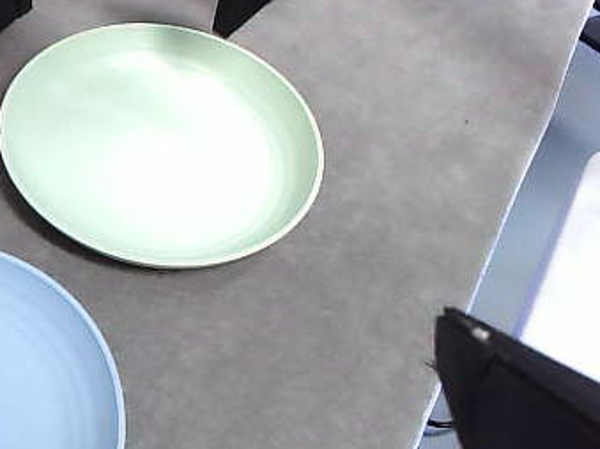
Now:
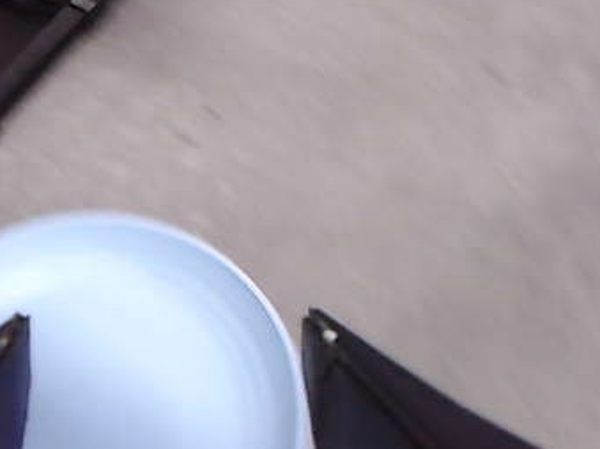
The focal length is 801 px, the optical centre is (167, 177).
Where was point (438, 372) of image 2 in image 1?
[245, 402]
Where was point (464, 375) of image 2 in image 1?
[268, 406]
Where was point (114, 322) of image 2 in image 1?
out of view
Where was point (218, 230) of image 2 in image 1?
[59, 265]
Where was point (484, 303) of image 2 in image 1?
[289, 343]
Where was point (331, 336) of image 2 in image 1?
on the gripper
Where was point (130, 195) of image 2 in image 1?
out of view
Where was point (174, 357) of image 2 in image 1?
[6, 380]
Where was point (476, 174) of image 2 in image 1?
[291, 232]
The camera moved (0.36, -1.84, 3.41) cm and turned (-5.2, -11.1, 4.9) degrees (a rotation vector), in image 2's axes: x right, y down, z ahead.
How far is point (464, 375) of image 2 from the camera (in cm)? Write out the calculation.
Same point in image 1: (268, 406)
Lens distortion: small
Corrected for the turn = (268, 406) rotated by (5.2, 11.1, -4.9) degrees = (445, 321)
Shift in y = 321 - 375 = -54 px
Pixels from centre = 321 - 177 = 144 px
Depth = (focal length * move down - pixels from centre * move ahead) / shift = (801 * (-1.84) - 144 * 3.41) / (-54) = (-1473.84 - 491.04) / (-54) = -1964.88 / (-54) = 36.4 cm
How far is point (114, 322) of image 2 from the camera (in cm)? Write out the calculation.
Same point in image 1: out of view, so can't triangulate
Depth: about 39.4 cm
